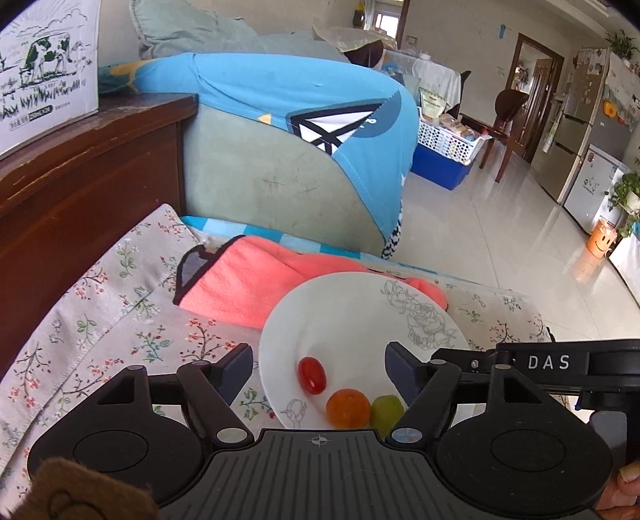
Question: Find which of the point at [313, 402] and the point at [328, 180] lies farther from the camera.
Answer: The point at [328, 180]

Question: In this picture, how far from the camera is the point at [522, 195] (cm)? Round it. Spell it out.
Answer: Two hundred two centimetres

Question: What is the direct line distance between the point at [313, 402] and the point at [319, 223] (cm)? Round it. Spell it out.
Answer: Twenty-five centimetres

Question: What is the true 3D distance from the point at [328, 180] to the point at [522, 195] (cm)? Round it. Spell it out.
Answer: Two hundred forty-two centimetres

